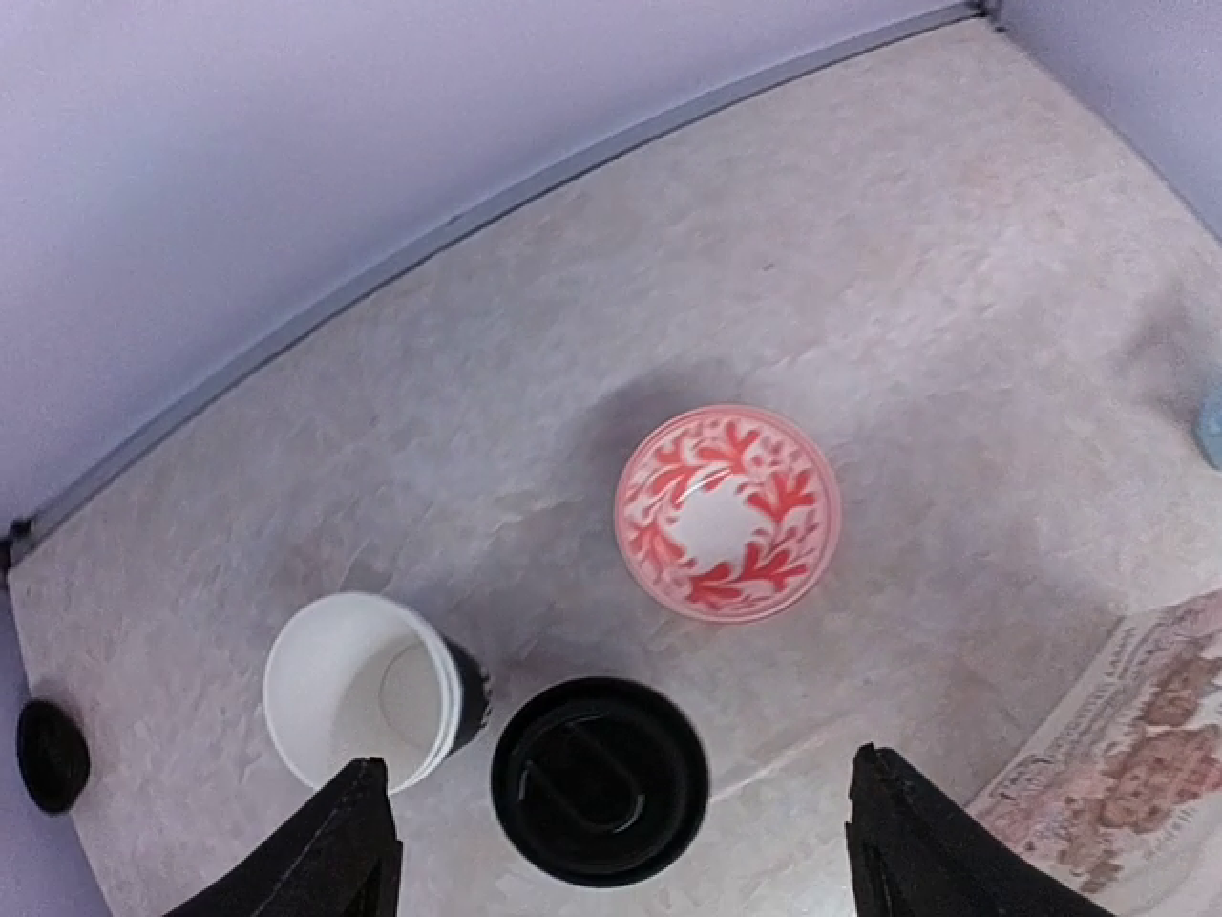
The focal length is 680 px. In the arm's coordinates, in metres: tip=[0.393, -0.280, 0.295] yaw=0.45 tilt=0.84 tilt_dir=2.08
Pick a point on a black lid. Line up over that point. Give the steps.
Black lid: at (600, 768)
Where the gripper would land: (648, 747)
Error right in the picture ≈ -0.019 m
Error up in the picture ≈ -0.007 m
Picture right, in the arm's axes = (cos(yaw), sin(yaw)) = (cos(0.45), sin(0.45)) = (0.900, 0.435)
Picture up, in the arm's axes = (-sin(yaw), cos(yaw)) = (-0.435, 0.900)
Move = error right × picture right + error up × picture up = -0.019 × (0.900, 0.435) + (-0.007) × (-0.435, 0.900) = (-0.014, -0.015) m
Target = tip + move = (0.393, -0.280) + (-0.014, -0.015) = (0.379, -0.295) m
Distance to move = √((-0.014)² + (-0.015)²) = 0.021 m
Already lined up (within 0.02 m)? 0.021 ≥ 0.02, so no
